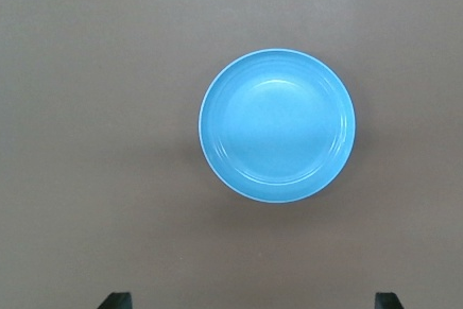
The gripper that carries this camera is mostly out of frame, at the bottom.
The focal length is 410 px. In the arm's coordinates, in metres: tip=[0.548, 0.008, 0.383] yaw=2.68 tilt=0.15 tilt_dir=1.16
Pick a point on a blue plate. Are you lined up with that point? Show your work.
Blue plate: pixel (275, 115)
Spot straight below the gripper: (270, 123)
Gap right in the image ≈ 0.007 m
Gap up in the image ≈ 0.010 m
Image right, in the arm's axes = (cos(yaw), sin(yaw)) = (cos(2.68), sin(2.68)) = (-0.895, 0.445)
Image up, in the arm's axes = (-sin(yaw), cos(yaw)) = (-0.445, -0.895)
Move = gap right × image right + gap up × image up = 0.007 × (-0.895, 0.445) + 0.010 × (-0.445, -0.895) = (-0.011, -0.006) m
New position = tip + move = (0.548, 0.008) + (-0.011, -0.006) = (0.537, 0.002) m
Distance to move = √((-0.011)² + (-0.006)²) = 0.013 m
Lined up (within 0.02 m)? 0.013 < 0.02, so yes
